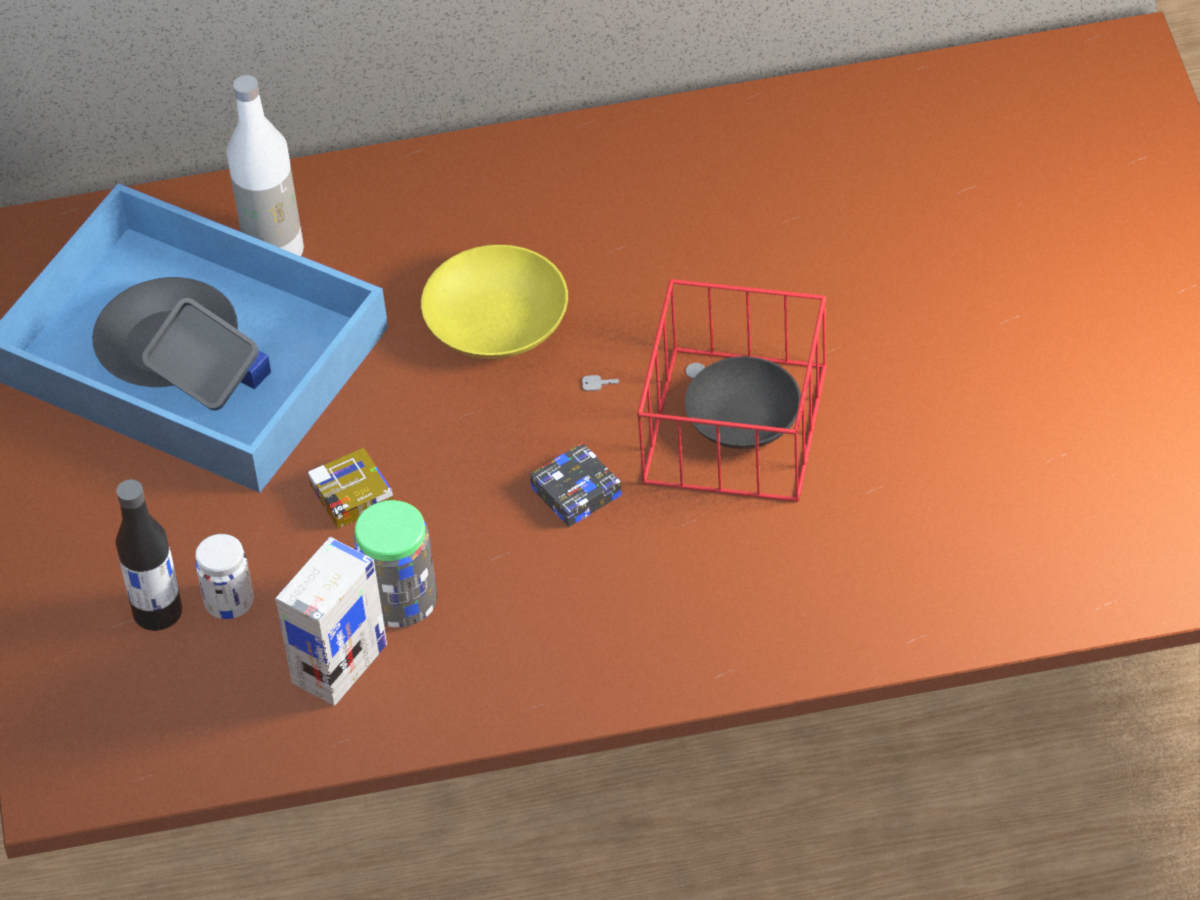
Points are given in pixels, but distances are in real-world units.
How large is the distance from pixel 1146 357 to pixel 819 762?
94.6cm

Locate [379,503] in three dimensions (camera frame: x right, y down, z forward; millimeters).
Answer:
(-258, 63, 4553)

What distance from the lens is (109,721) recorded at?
455.0 cm

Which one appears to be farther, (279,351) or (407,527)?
(279,351)

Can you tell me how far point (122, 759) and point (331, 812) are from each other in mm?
995

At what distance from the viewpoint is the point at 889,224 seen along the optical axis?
4.98m

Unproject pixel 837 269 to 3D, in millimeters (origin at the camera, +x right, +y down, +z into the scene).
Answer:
(302, -229, 4939)

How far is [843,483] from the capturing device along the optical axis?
471.8 centimetres

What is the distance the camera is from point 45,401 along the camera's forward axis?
4868 millimetres

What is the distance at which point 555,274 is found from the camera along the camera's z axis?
16.098 ft

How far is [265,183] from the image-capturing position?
486.5 centimetres

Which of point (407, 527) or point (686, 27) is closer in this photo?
point (407, 527)

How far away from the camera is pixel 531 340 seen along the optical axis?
487.7 cm

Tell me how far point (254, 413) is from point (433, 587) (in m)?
0.39

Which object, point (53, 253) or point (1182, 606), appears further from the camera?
point (53, 253)

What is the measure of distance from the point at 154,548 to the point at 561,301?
0.67 metres

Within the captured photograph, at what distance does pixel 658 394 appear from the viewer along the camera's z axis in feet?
15.63
